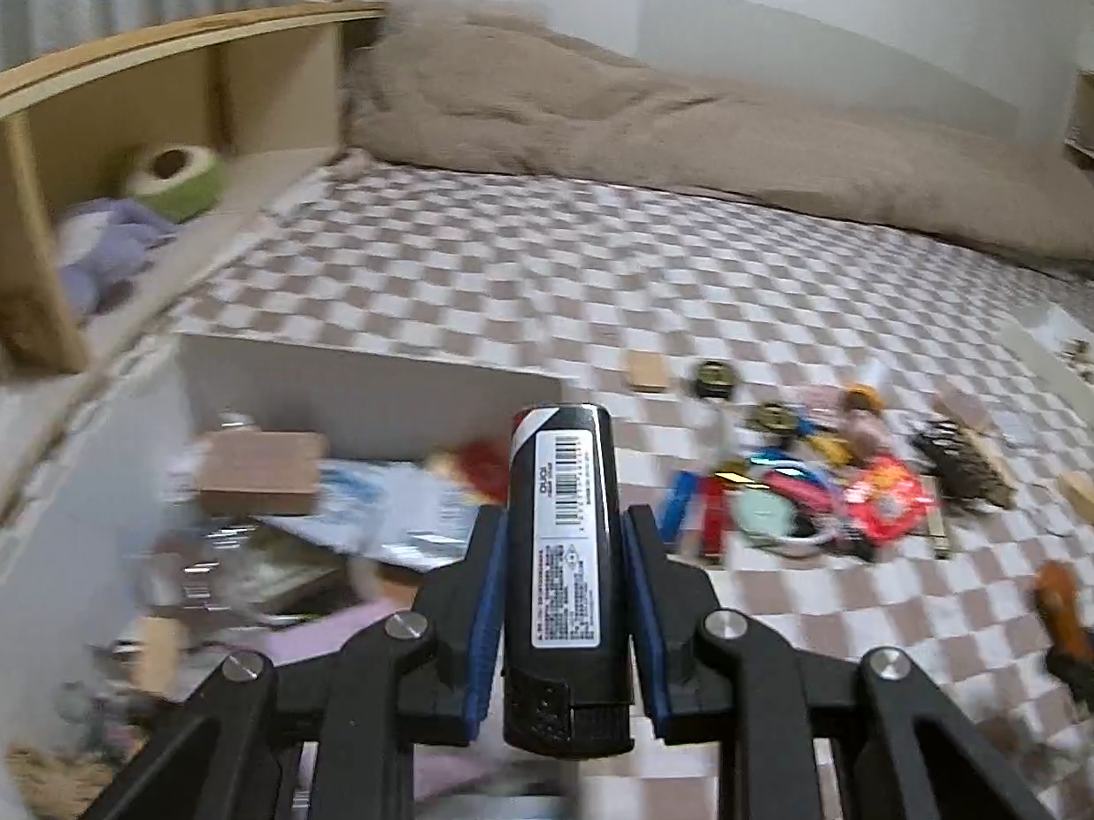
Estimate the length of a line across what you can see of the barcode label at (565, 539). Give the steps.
True span ≈ 1.2 cm
Edges: (535, 539), (595, 539)
Apparent span = 595 - 535 = 60 px
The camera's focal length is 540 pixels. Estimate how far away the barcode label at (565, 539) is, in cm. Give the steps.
Depth = focal length * true span / apparent span = 540 * 1.2 / 60 = 10.8 cm
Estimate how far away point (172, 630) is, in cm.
18.1
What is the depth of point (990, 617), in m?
0.300
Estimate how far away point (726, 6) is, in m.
0.978
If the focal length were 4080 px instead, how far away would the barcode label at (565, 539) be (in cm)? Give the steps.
Depth = focal length * true span / apparent span = 4080 * 1.2 / 60 = 81.6 cm
